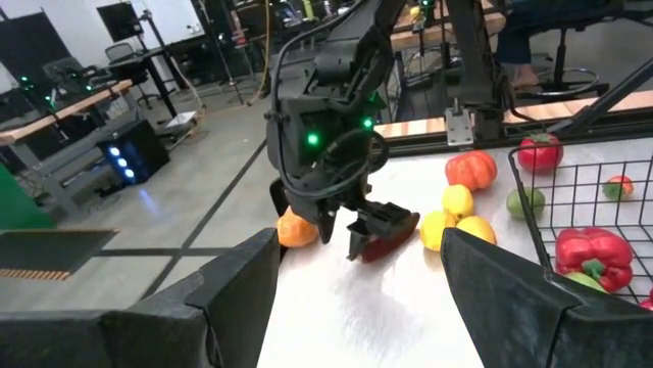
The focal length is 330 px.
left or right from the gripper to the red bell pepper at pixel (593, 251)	right
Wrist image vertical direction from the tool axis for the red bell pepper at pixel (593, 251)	down
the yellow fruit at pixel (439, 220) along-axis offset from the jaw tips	34 cm
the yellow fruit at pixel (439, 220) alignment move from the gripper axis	right: 15 cm and down: 15 cm
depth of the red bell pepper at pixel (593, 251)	36 cm
